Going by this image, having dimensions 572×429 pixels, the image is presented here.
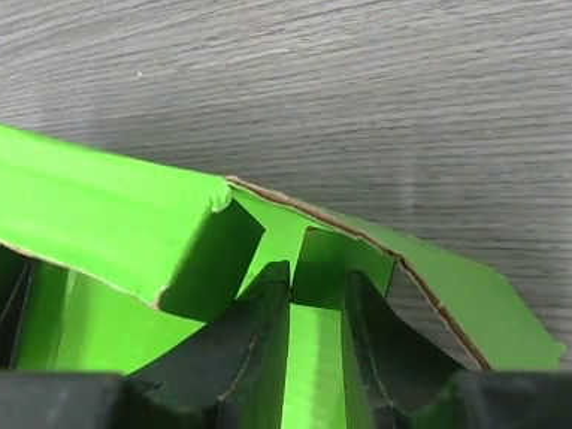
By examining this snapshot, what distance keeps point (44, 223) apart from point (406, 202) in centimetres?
8.9

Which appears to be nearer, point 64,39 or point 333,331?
point 333,331

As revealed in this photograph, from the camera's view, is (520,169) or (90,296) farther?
(90,296)

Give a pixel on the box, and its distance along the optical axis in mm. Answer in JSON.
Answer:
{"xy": [38, 207], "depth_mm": 112}

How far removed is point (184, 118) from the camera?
0.654 ft

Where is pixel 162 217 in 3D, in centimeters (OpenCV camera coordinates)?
(-2.0, 0.0, 9.8)

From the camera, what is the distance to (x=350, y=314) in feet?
0.364

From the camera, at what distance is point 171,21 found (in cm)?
20.4

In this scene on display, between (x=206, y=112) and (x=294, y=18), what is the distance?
0.042 meters

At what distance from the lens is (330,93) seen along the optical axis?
169mm

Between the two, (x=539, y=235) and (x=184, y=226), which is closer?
(x=184, y=226)

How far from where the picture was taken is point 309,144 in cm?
17.2

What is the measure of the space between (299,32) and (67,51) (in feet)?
0.350

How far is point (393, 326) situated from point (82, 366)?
0.473 feet

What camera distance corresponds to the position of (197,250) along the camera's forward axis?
0.096 metres

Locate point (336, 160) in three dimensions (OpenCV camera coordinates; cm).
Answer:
(1.5, -1.5, 16.7)

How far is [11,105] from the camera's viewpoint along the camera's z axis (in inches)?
9.93

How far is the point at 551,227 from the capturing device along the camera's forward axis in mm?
135
